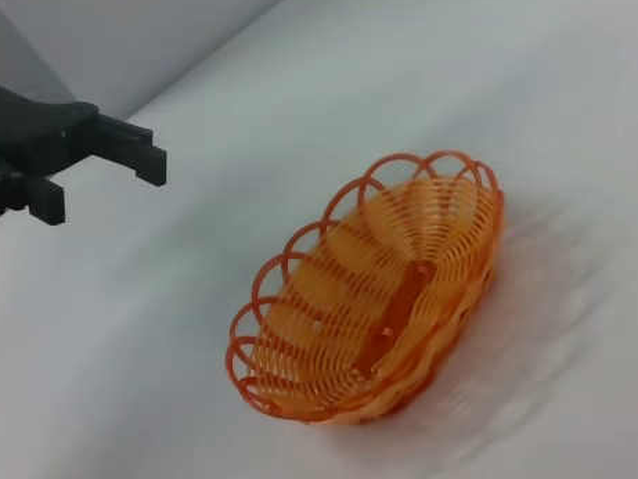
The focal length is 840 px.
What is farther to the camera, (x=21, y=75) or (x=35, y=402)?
(x=21, y=75)

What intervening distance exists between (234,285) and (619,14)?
30.9cm

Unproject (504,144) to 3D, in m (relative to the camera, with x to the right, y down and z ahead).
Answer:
(0.113, -0.058, 0.513)

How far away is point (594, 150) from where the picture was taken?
46.8 cm

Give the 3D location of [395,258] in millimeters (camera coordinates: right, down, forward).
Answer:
(43, 11, 478)

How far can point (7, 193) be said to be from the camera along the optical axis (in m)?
0.41

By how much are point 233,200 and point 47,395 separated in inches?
7.59

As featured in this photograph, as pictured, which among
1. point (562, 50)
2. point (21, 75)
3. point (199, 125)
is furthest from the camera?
point (21, 75)

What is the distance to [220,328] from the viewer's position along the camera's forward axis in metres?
0.53

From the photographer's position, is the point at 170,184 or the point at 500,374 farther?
the point at 170,184

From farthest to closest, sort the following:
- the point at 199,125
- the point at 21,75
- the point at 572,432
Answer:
the point at 21,75, the point at 199,125, the point at 572,432

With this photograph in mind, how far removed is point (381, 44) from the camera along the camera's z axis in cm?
70.4

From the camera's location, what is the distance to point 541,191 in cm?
46.5

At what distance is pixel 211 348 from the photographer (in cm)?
51.7

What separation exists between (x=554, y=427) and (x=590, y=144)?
184mm

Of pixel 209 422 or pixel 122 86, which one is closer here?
pixel 209 422

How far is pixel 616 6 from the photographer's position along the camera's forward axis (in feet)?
1.84

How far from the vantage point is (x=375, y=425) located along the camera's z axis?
1.328 feet

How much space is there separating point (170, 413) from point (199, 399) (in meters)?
0.02

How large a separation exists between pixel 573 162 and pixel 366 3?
380 mm

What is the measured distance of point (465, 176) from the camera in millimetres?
509

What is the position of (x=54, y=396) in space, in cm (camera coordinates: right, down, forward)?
(-17.8, 10.6, 56.7)

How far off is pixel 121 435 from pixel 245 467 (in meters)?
0.11
